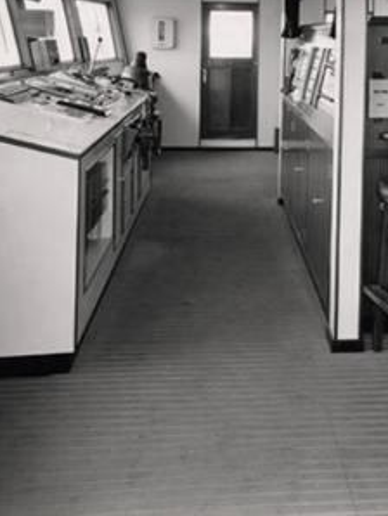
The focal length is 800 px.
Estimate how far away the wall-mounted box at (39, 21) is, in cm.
635.9
